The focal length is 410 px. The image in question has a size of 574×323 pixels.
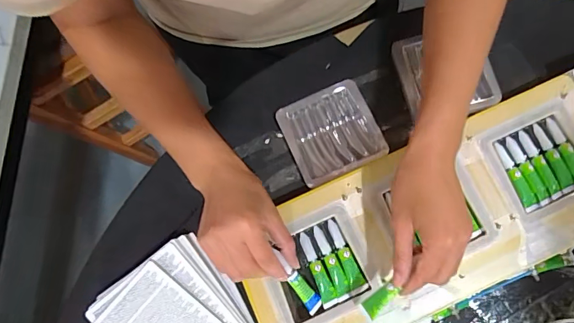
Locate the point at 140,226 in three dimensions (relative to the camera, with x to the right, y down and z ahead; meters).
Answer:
(-0.170, 0.077, 0.510)

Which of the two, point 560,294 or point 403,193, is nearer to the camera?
point 403,193

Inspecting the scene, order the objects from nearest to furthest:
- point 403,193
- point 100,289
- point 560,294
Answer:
point 403,193 → point 560,294 → point 100,289

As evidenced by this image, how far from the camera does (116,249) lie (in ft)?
1.651

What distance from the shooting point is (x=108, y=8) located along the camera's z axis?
0.412 meters

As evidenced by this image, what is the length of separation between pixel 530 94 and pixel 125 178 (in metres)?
1.167

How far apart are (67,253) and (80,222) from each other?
0.316 feet

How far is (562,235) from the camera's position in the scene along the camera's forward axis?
0.396m

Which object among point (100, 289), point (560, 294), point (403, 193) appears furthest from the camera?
point (100, 289)

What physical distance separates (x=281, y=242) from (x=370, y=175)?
122 mm

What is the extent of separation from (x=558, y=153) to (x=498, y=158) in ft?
0.218

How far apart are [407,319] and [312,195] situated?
16.3cm

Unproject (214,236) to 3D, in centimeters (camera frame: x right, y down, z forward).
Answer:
(-6.4, 6.9, 39.0)

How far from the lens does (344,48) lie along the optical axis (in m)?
0.529

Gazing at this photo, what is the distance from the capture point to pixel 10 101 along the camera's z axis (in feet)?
1.886

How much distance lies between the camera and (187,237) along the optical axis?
1.566ft

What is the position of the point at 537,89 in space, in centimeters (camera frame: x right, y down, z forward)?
(28.8, -8.3, 44.0)

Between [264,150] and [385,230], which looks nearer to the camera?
[385,230]

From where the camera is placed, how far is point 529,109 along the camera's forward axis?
0.436 meters

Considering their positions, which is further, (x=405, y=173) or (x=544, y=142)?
(x=544, y=142)

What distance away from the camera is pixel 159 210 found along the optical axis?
51.3 cm

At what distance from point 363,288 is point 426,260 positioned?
113 mm

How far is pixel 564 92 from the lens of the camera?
0.427 meters
